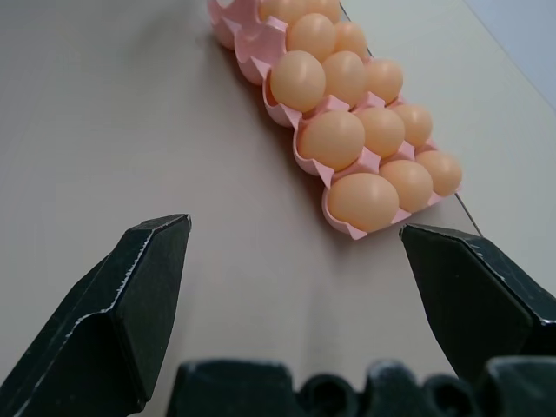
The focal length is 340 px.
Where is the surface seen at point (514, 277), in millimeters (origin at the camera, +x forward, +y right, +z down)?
(64, 45, 13)

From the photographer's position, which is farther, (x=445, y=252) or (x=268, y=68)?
(x=268, y=68)

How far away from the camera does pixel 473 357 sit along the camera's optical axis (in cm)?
7.0

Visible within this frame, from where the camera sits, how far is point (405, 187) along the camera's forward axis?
0.233 metres

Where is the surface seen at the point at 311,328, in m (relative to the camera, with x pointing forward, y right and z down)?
(0.190, 0.021, 0.067)

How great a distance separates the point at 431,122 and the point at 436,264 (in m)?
0.223

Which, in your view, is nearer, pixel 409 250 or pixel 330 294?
pixel 409 250

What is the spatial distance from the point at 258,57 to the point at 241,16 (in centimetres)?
4.8

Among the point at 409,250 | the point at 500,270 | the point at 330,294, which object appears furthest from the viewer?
the point at 330,294

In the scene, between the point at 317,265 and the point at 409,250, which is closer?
the point at 409,250

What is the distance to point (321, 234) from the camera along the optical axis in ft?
0.785

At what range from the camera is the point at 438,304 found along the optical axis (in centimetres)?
8.4

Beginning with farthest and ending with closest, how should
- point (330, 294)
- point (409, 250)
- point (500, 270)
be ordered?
point (330, 294) > point (409, 250) > point (500, 270)

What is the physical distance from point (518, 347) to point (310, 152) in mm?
181

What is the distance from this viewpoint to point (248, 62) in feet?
0.821

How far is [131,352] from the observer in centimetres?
6.1

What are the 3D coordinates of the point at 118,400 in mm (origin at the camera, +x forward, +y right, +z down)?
(63, -29, 35)

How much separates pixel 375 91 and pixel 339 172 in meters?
0.096

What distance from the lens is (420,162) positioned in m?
0.267

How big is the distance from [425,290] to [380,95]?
0.231m

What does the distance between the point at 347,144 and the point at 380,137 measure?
3.4 cm

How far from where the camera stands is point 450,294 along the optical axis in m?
0.077

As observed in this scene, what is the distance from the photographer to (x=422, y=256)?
0.297 feet
